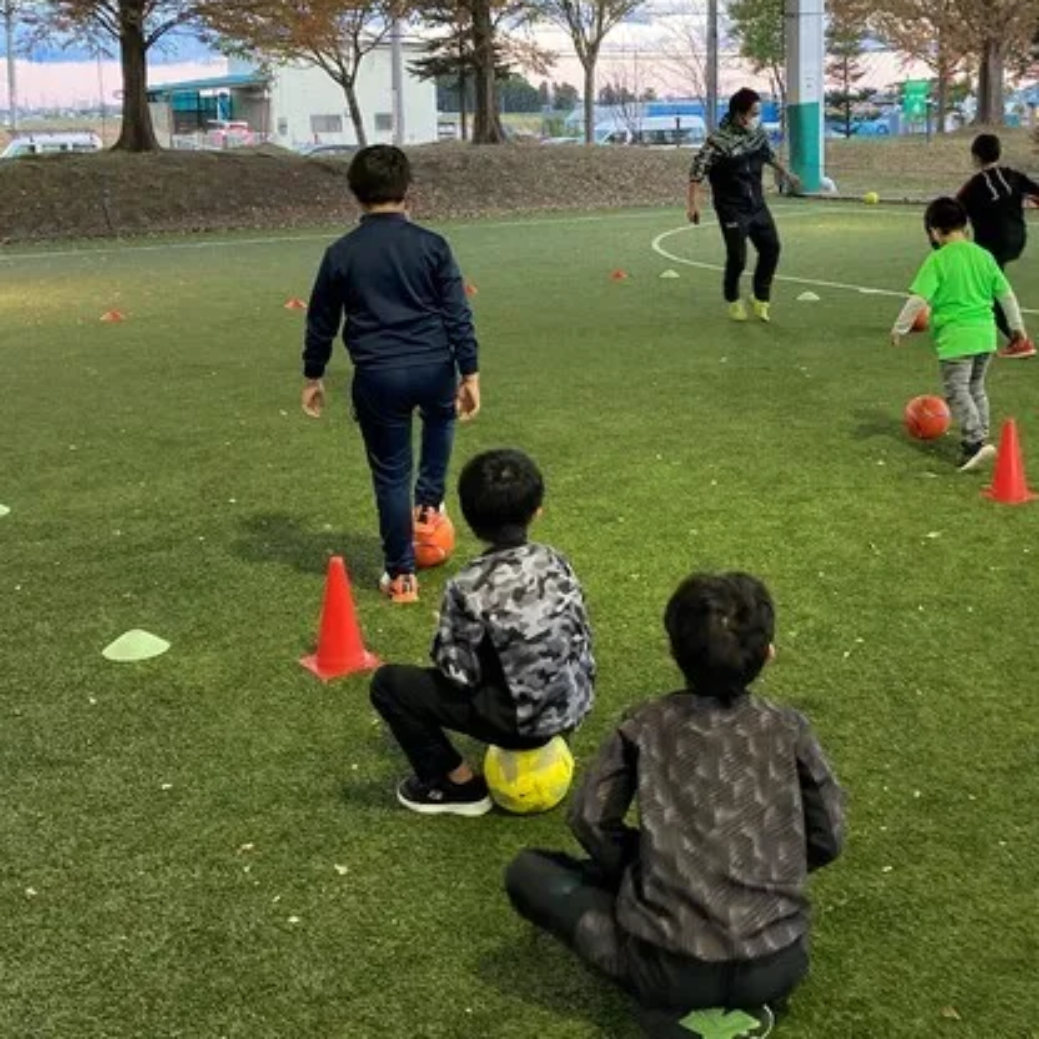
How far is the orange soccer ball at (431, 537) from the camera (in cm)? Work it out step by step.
Edges: (431, 511), (431, 568)
Physical size ≈ 23.0 cm
Size in pixels = 568 − 511 = 57 px
Focal length ≈ 1350 px
Depth = focal length × physical size / size in pixels = 1350 × 23.0 / 57 = 544.7 cm
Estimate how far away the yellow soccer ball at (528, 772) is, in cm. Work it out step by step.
Edges: (482, 774), (574, 774)
Physical size ≈ 24.2 cm
Size in pixels = 574 − 482 = 92 px
Depth = focal length × physical size / size in pixels = 1350 × 24.2 / 92 = 355.1 cm
